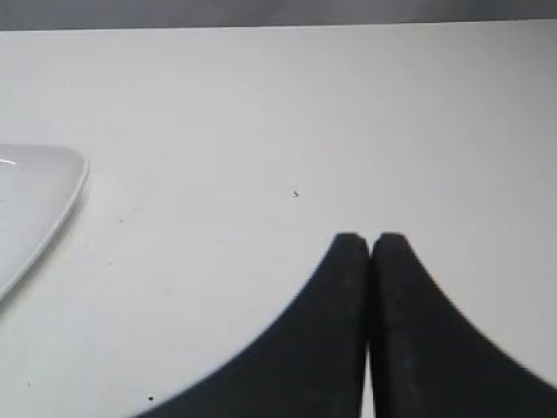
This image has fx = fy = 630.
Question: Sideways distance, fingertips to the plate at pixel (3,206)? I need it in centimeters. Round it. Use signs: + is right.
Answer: -23

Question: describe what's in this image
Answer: A pale, mostly bare tabletop with a few dark specks, part of a white dish at the left edge, and dark gripper fingers at the bottom.

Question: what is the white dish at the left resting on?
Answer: the pale tabletop

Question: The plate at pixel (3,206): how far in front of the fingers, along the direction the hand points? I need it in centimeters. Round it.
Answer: 27

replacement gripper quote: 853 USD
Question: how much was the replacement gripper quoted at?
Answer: 853 USD

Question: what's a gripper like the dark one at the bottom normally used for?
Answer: It's used for grasping and moving objects.

